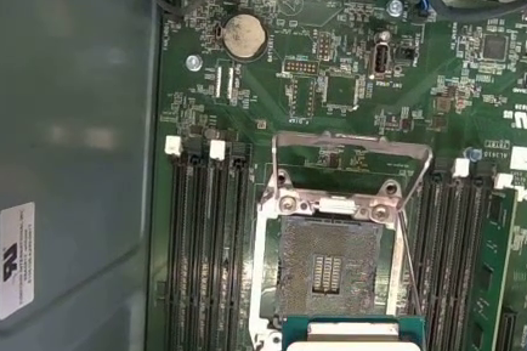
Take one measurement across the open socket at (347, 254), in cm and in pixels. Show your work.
Physical size ≈ 7.7 cm
Edge pixels: (254, 240), (402, 263)
Apparent size = sqrt((402 - 254)^2 + (263 - 240)^2) = 150 px
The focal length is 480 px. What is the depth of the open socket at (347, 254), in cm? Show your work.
Depth = focal length * physical size / apparent size = 480 * 7.7 / 150 = 24.6 cm
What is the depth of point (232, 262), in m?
0.246
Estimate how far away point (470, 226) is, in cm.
24.7
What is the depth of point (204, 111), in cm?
23.8
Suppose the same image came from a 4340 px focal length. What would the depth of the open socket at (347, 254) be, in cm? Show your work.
Depth = focal length * physical size / apparent size = 4340 * 7.7 / 150 = 222.8 cm
